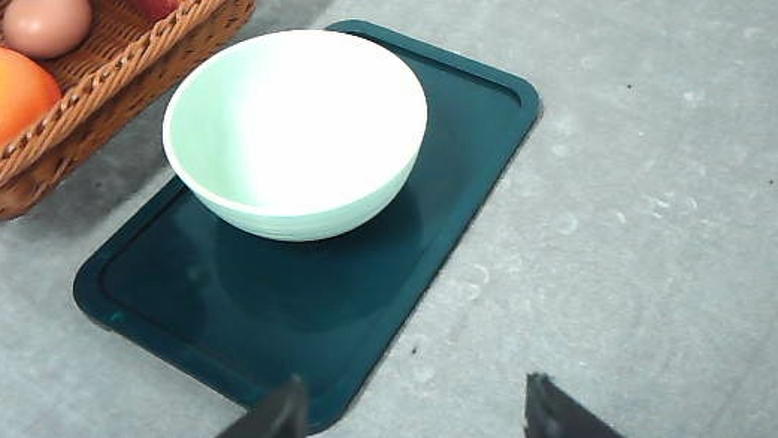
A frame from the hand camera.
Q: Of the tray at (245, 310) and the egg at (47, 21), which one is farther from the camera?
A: Of the two, the egg at (47, 21) and the tray at (245, 310), the farther is the egg.
